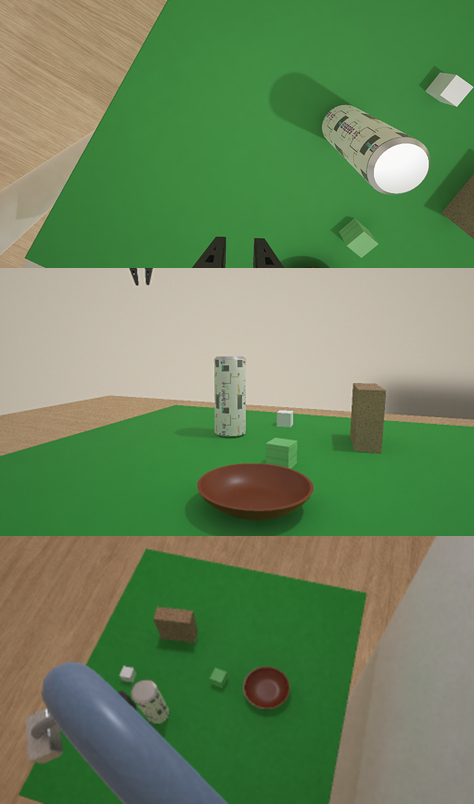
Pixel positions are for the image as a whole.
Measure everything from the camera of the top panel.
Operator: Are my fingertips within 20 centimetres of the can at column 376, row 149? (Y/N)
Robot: Y
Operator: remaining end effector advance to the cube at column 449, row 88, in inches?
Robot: About 9.0 inches, forward only.
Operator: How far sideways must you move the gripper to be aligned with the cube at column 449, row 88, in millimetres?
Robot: Best guess: 233 millimetres right.
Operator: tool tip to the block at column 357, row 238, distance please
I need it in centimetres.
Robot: About 31.6 centimetres.
